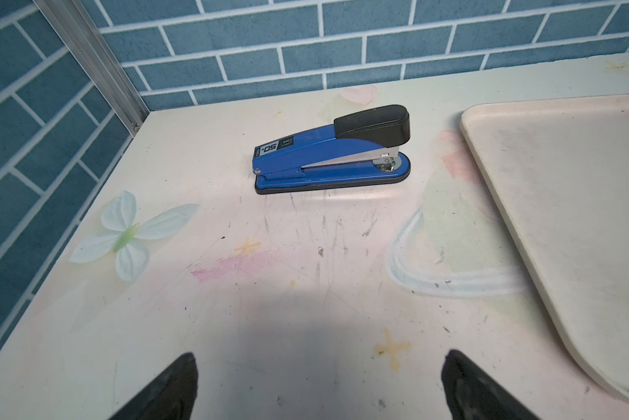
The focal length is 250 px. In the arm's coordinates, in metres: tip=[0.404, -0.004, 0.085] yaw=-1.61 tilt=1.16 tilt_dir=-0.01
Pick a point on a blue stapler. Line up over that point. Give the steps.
Blue stapler: at (346, 153)
Spot straight below the gripper: (326, 391)
Gap right in the image ≈ 0.025 m
Gap up in the image ≈ 0.162 m
Image right, in the arm's axes = (cos(yaw), sin(yaw)) = (cos(-1.61), sin(-1.61)) = (-0.039, -0.999)
Image up, in the arm's axes = (-sin(yaw), cos(yaw)) = (0.999, -0.039)
Move = gap right × image right + gap up × image up = 0.025 × (-0.039, -0.999) + 0.162 × (0.999, -0.039) = (0.161, -0.031) m
Goal = tip + move = (0.404, -0.004) + (0.161, -0.031) = (0.565, -0.035) m
Length of the move = √(0.161² + (-0.031)²) = 0.164 m
Lined up already (within 0.02 m)? 0.164 ≥ 0.02, so no
